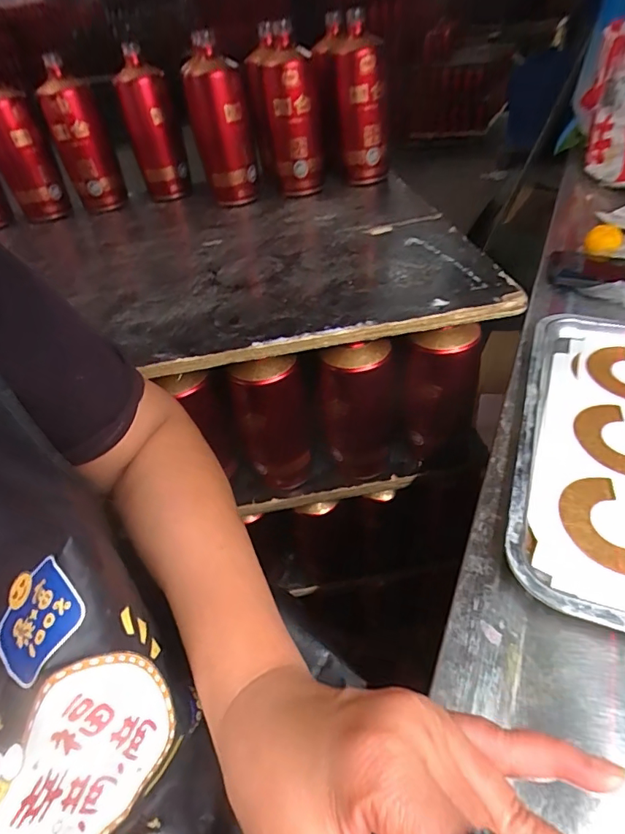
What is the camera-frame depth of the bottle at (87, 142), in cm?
76.7
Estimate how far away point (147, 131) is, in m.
0.755
